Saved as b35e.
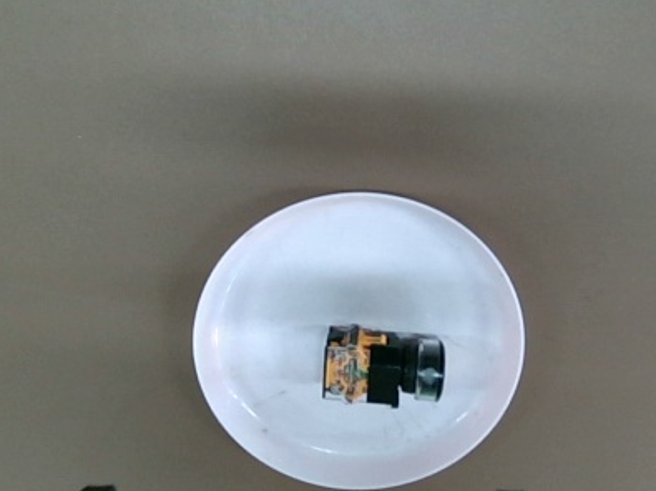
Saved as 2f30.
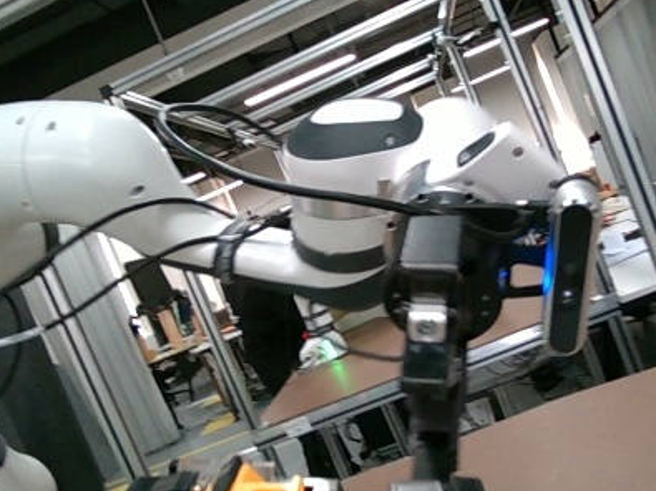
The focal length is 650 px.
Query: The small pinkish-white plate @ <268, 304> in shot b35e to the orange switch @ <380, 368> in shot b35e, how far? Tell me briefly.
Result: ~2.9 in
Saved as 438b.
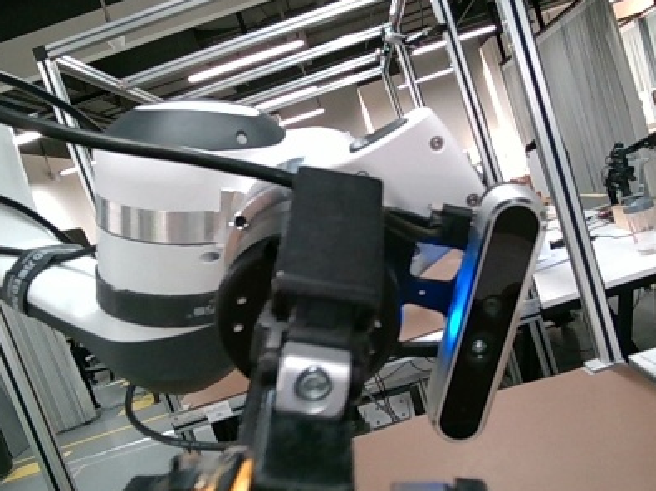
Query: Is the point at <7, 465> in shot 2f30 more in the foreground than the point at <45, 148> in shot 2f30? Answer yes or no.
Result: no
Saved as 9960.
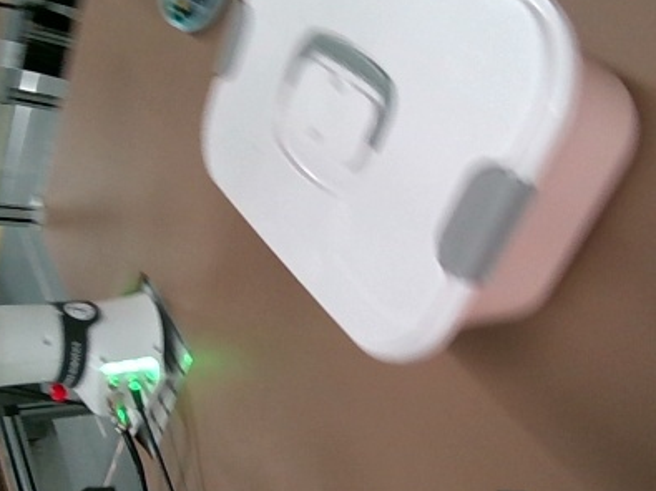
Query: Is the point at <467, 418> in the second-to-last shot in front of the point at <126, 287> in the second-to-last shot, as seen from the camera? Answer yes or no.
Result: yes
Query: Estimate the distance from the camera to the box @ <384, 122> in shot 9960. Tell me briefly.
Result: Estimated at 16.2 in.
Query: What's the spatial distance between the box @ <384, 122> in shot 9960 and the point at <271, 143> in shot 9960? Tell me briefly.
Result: 4.9 in or so.
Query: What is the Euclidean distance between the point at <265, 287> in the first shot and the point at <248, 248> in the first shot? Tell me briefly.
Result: Roughly 1.1 in in a straight line.
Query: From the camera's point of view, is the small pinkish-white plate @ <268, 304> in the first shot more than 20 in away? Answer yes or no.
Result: no
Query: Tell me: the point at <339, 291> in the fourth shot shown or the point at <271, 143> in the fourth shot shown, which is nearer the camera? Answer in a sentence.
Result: The point at <339, 291> in the fourth shot shown sits closer.
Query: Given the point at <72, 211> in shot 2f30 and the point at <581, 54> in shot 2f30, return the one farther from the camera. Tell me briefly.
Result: The point at <581, 54> in shot 2f30 is further.
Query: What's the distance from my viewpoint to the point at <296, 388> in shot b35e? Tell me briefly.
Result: 15.2 in from the camera.
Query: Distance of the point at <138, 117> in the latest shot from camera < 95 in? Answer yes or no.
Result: yes
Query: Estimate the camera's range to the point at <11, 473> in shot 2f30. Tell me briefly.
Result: Somewhere near 27.8 in.
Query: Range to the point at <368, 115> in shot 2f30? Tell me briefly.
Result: Depth: 18.6 in.
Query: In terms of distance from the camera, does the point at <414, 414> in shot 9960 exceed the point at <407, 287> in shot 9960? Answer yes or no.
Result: yes
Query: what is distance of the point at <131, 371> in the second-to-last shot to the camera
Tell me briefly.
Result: I'd estimate 13.1 in.
